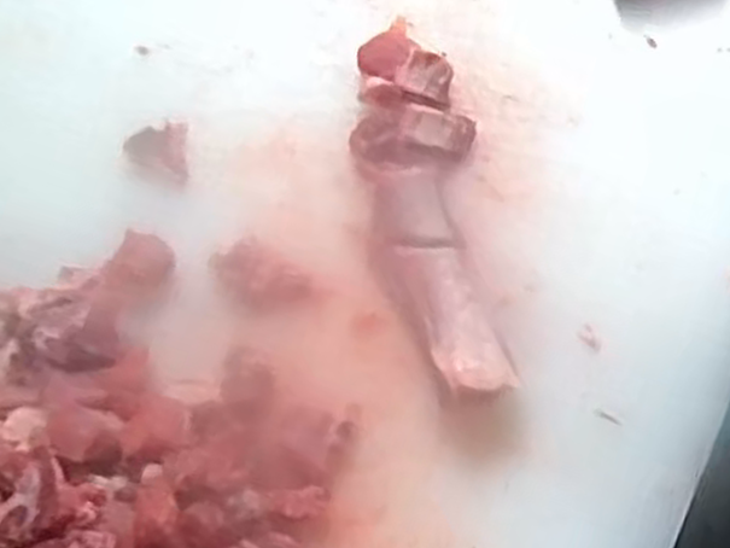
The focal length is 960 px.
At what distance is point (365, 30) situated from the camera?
1.960 ft

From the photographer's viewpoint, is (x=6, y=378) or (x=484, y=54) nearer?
(x=6, y=378)

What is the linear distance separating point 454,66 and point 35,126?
254 mm

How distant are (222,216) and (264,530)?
0.176 metres

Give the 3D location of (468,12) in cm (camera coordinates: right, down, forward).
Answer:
(6.5, -16.4, 59.8)

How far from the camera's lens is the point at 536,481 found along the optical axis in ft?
1.645

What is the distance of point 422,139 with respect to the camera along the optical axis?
1.821 ft

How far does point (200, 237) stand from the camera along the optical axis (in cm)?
54.3

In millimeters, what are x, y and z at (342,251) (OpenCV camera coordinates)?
(-13, -13, 540)

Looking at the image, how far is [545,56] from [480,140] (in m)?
0.075

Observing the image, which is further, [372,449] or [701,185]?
[701,185]

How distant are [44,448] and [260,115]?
23.2 cm

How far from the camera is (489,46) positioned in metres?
0.591

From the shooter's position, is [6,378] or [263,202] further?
[263,202]

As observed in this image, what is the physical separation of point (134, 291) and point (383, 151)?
160mm

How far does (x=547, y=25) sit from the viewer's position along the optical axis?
0.594 meters

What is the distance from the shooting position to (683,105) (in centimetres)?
57.9

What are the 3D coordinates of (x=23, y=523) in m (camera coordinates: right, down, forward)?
(-0.153, 0.112, 0.440)

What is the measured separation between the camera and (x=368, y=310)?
52.9 centimetres

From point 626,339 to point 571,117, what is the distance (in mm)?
143

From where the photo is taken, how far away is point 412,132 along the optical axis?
1.821 ft
